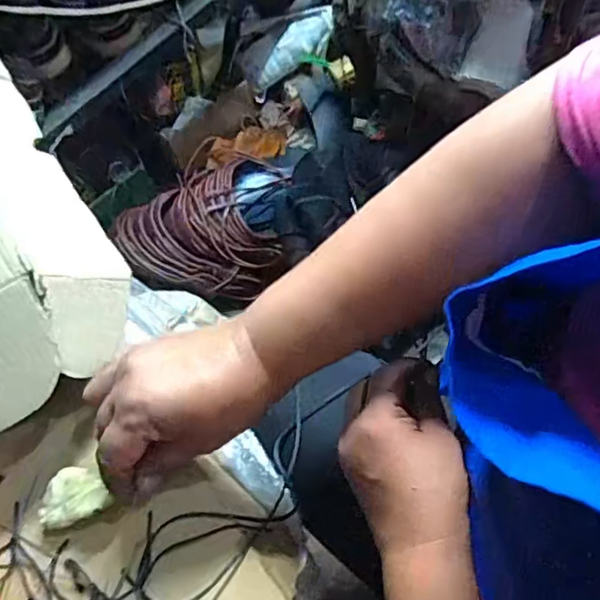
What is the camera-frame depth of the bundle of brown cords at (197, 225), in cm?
87.4
